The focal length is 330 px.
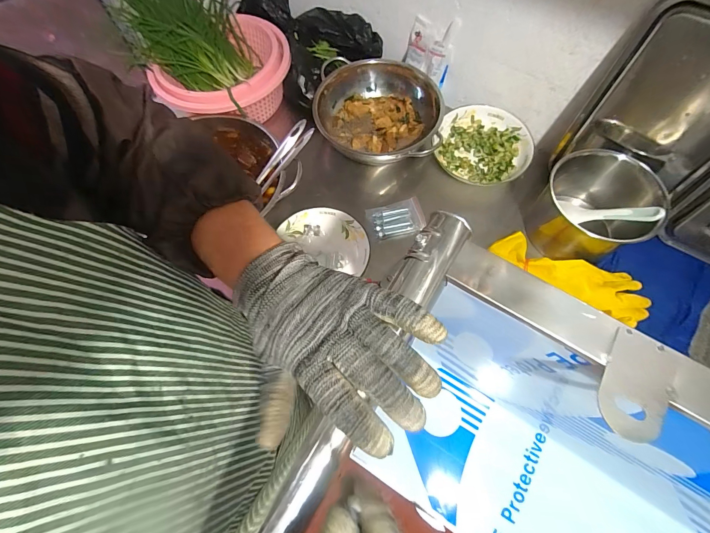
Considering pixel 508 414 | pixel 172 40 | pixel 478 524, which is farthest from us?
pixel 172 40

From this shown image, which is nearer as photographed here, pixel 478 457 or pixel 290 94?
pixel 478 457

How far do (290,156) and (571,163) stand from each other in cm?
51.6

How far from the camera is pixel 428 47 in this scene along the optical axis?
67.3 centimetres

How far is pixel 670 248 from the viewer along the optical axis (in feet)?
1.990

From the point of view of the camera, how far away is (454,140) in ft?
2.315

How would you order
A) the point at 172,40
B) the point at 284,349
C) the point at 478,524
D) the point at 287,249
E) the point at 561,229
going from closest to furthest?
the point at 284,349
the point at 287,249
the point at 478,524
the point at 561,229
the point at 172,40

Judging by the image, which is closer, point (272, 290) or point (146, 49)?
point (272, 290)

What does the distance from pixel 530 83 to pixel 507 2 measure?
147 millimetres

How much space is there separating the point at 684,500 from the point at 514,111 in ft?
2.277

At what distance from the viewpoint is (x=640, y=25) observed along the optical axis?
1.562 ft

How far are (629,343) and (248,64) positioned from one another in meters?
0.888

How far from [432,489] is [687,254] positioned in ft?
2.034

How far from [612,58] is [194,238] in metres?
0.681

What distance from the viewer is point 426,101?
0.764 meters

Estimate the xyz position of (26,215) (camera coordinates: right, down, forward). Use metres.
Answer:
(-0.177, -0.028, 0.177)

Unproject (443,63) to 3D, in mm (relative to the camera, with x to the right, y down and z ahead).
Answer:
(181, -416, 673)

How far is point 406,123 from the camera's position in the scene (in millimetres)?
719

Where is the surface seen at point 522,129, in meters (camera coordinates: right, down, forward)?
(0.352, -0.288, 0.689)

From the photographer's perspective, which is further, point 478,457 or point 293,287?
point 478,457

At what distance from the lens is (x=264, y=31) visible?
0.714 meters

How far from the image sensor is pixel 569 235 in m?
0.565

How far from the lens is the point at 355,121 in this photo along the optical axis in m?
0.737
